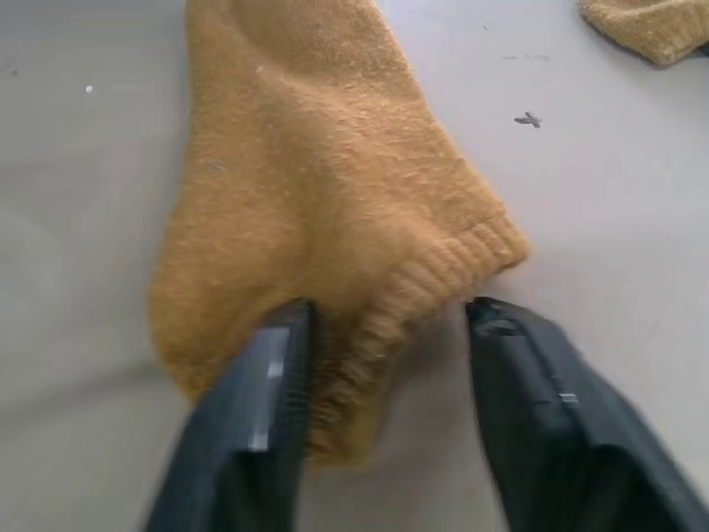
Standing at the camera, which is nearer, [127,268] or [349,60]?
[127,268]

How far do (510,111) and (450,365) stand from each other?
10.0 centimetres

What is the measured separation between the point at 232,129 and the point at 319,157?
3.1cm

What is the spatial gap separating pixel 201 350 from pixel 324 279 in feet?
0.099

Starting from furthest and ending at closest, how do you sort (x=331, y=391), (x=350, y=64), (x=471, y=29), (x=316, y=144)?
(x=471, y=29)
(x=350, y=64)
(x=316, y=144)
(x=331, y=391)

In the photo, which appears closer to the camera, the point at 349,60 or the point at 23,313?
the point at 23,313

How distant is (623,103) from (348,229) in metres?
0.130

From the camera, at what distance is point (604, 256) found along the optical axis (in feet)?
0.395

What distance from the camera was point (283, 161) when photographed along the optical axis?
0.115 metres

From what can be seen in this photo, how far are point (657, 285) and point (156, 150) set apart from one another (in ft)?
0.490

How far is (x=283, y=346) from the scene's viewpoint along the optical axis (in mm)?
73

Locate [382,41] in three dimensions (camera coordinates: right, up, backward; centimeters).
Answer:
(1.1, 7.3, -14.2)

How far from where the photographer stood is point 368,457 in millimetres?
85

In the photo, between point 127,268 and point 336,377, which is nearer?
point 336,377

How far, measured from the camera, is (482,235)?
0.319 feet

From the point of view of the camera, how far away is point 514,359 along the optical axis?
71 millimetres

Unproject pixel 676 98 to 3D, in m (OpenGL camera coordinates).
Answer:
(0.124, 0.063, -0.163)

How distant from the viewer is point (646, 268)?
0.119m

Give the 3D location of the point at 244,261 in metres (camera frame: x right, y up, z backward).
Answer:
(-0.024, 0.001, -0.102)

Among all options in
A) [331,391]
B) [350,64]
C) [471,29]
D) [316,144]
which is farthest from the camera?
[471,29]

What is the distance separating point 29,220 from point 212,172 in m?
0.050

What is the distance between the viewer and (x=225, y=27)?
0.466 ft

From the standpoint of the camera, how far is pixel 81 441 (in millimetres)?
88
